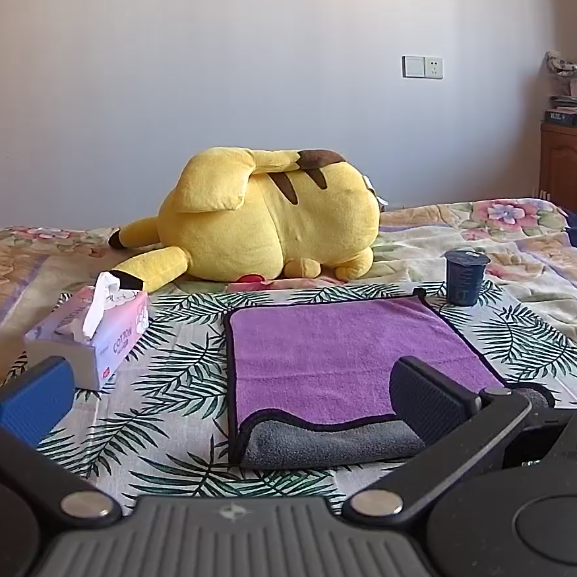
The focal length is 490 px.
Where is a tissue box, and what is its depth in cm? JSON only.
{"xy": [93, 357], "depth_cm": 45.6}
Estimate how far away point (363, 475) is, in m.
0.341
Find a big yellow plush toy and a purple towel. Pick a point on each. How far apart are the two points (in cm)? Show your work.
Big yellow plush toy: at (269, 214), depth ≈ 80.3 cm
Purple towel: at (313, 368), depth ≈ 49.5 cm
Offset in the image plane ≈ 18.2 cm
Depth offset = 80.3 − 49.5 = 30.8 cm
Distance = √(offset in the image plane² + depth offset²) = √(18.2² + 30.8²) = 35.8 cm
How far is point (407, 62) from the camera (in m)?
1.682
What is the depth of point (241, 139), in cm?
176.7
